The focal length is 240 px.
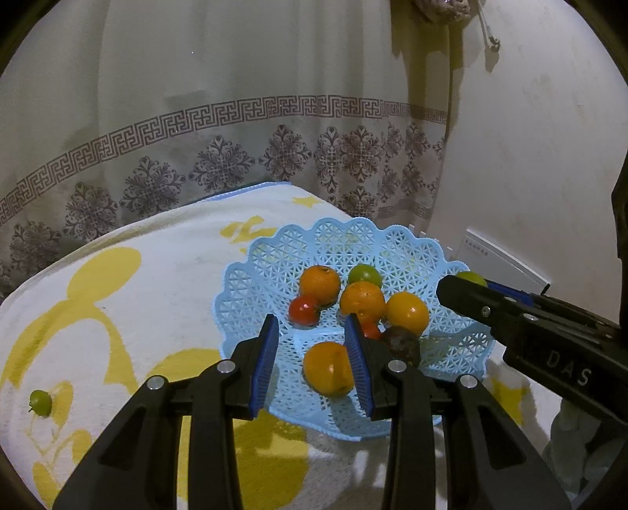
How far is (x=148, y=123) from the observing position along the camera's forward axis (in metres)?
0.315

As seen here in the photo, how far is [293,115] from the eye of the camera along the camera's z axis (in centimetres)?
48.4

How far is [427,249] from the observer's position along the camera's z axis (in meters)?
0.227

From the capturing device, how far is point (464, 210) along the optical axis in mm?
786

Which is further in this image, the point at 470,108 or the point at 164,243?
the point at 470,108

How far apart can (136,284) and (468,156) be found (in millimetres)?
991

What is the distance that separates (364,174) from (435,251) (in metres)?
0.411

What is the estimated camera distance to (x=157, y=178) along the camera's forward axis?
1.265ft

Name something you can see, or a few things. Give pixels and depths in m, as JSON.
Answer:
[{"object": "blanket", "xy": [137, 334], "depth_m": 0.194}]

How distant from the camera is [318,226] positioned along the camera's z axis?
0.255 metres

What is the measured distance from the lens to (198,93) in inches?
13.43

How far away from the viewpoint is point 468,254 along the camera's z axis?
821mm

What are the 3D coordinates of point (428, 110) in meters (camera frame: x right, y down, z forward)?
(0.416, -0.528, 0.667)

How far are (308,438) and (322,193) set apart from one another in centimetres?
48.6

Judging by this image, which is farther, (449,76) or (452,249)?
(452,249)

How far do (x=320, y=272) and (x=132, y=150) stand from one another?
41.1 centimetres

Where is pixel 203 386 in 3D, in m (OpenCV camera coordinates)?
(-0.035, 0.041, 0.065)

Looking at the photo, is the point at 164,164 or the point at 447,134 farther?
the point at 447,134
